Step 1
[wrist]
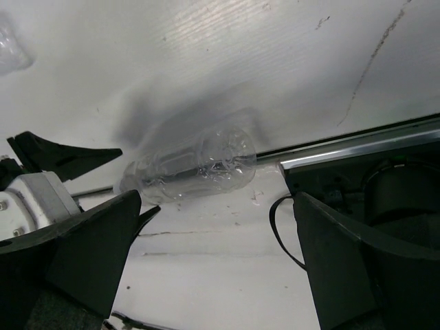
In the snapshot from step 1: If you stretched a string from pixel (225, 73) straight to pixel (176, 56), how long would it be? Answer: 2.0 in
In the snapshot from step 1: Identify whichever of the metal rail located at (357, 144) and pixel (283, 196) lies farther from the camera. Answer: pixel (283, 196)
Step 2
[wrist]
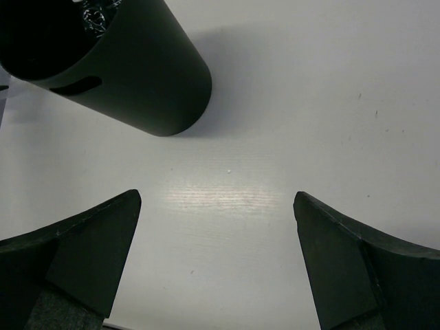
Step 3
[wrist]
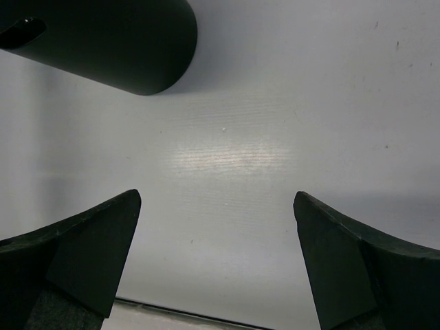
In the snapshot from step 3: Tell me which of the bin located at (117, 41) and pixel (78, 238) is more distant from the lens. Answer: the bin located at (117, 41)
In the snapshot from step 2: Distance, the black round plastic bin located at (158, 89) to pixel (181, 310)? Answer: 13.6 in
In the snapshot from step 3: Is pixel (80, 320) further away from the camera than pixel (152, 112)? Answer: no
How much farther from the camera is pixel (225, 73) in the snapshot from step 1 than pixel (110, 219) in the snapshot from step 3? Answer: 5.0 in
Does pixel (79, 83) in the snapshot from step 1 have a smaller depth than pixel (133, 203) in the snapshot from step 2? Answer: no
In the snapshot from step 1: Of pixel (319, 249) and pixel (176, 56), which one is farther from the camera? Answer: pixel (176, 56)
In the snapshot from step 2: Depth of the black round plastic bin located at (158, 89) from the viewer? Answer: 14.2 in
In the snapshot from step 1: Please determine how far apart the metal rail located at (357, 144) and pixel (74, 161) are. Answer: 10.7 in
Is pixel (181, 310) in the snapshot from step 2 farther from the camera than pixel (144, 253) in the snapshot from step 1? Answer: no
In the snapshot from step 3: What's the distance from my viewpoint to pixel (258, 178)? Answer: 14.8 in
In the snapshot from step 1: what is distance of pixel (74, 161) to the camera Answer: 10.8 in
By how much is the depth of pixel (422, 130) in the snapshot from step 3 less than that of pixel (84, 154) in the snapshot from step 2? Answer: 9.9 in
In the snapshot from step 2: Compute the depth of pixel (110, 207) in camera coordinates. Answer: 4.6 in
